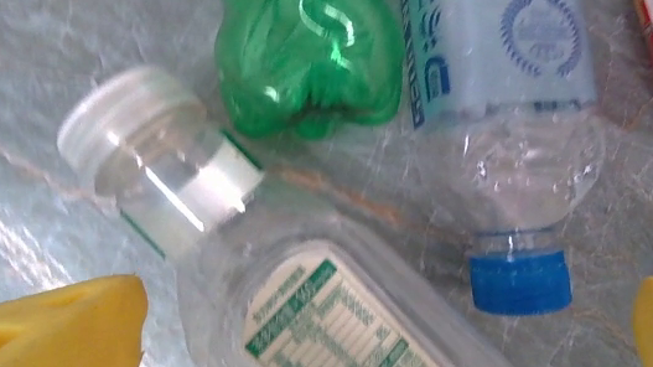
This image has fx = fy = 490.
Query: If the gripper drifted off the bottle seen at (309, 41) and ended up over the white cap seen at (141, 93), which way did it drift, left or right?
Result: left
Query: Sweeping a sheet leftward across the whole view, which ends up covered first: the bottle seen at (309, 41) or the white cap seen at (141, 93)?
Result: the bottle
